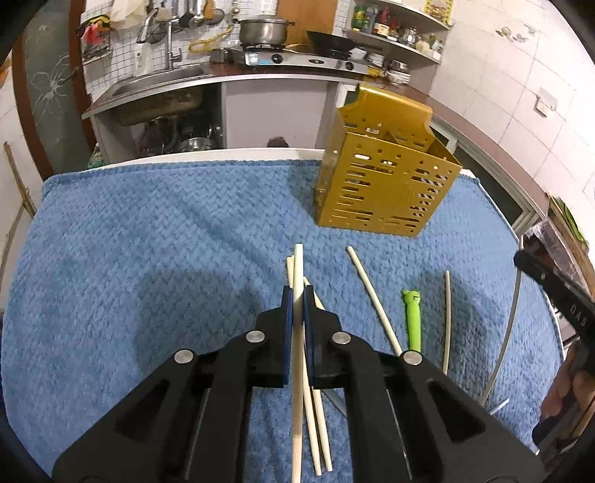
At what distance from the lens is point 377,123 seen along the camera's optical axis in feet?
0.802

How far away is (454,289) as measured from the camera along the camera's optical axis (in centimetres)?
25.1

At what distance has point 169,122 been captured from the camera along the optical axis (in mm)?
963

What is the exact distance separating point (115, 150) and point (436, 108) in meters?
1.690

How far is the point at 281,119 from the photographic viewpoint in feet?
3.460

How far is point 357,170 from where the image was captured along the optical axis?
0.219 metres

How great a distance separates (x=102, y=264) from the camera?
196mm

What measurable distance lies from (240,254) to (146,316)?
0.121 metres

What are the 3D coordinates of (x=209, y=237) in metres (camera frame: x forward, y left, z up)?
(0.246, 0.098, -0.002)

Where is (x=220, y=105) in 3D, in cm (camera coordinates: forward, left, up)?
(83.3, 33.0, 56.5)

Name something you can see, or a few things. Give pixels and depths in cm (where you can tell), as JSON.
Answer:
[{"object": "blue knitted towel", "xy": [149, 260], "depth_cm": 21.4}, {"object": "pale wooden chopstick", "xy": [298, 275]}]

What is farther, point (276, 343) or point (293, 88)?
point (293, 88)

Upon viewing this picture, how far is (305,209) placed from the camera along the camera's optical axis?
0.297 m

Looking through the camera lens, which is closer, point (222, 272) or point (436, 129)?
point (222, 272)

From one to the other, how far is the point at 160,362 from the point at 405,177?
0.303 metres

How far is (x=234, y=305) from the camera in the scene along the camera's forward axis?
0.204 meters

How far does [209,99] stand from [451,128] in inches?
44.38

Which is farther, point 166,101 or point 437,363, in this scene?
point 166,101
